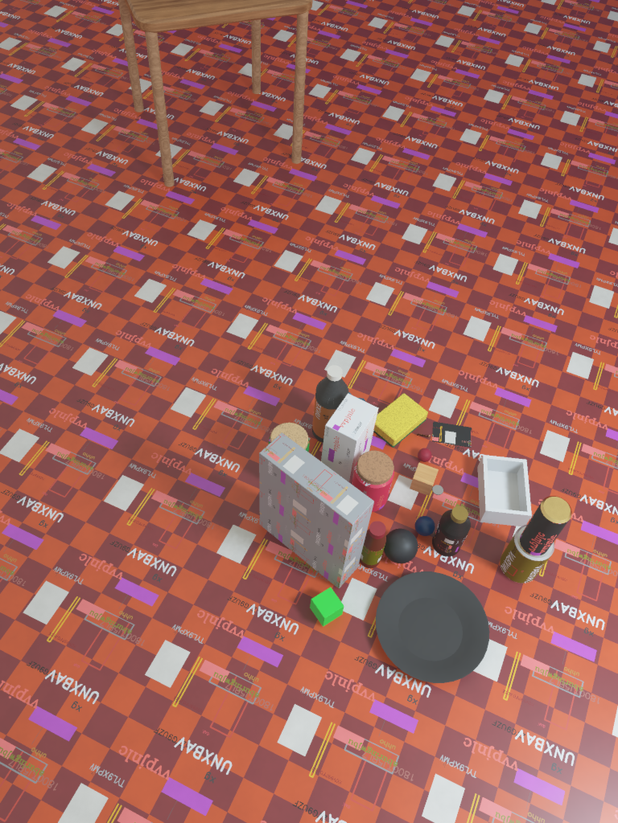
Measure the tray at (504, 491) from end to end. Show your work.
True size ~ 14.1 cm
Endpoints: (503, 457), (506, 524)
Apparent size = sqrt((506 - 503)**2 + (524 - 457)**2) = 67 px
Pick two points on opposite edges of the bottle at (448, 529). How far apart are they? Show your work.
True size ~ 5.4 cm
Endpoints: (438, 524), (465, 537)
Apparent size = sqrt((465 - 438)**2 + (537 - 524)**2) = 30 px
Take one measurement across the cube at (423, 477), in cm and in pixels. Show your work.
True size ~ 5.5 cm
Endpoints: (419, 491), (428, 466)
Apparent size = sqrt((428 - 419)**2 + (491 - 466)**2) = 27 px
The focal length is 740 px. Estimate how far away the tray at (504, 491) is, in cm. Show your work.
Depth = focal length * true size / apparent size = 740 * 14.1 / 67 = 155.7 cm
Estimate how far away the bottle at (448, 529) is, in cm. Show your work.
Depth = focal length * true size / apparent size = 740 * 5.4 / 30 = 133.2 cm
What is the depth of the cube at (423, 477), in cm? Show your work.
Depth = focal length * true size / apparent size = 740 * 5.5 / 27 = 150.7 cm
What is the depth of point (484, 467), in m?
1.518
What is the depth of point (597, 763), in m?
1.239
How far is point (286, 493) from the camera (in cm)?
128.2
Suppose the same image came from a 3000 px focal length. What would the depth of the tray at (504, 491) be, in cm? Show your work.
Depth = focal length * true size / apparent size = 3000 * 14.1 / 67 = 631.3 cm
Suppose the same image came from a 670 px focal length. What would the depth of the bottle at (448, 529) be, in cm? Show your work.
Depth = focal length * true size / apparent size = 670 * 5.4 / 30 = 120.6 cm
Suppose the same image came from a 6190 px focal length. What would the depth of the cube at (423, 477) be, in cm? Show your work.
Depth = focal length * true size / apparent size = 6190 * 5.5 / 27 = 1260.9 cm
